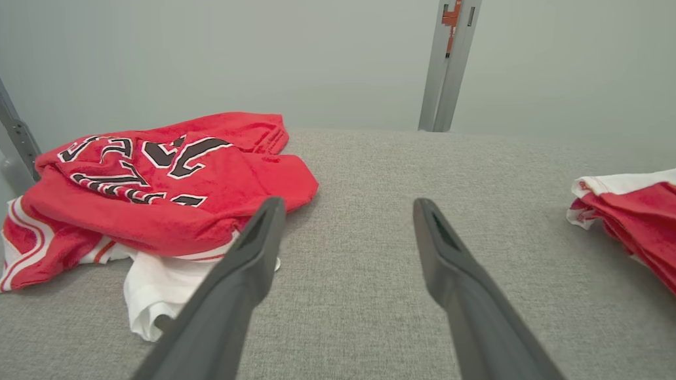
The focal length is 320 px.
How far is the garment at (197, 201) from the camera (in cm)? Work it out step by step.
Real span ~ 24.4 cm
Edge pixels: (2, 235), (316, 182)
Span in pixels = sqrt((316 - 2)**2 + (235 - 182)**2) = 318 px
Distance from the camera = focal length * real span / span in pixels = 320 * 24.4 / 318 = 24.6 cm
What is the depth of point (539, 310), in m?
0.200
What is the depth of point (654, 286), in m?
0.214
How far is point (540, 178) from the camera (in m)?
0.326
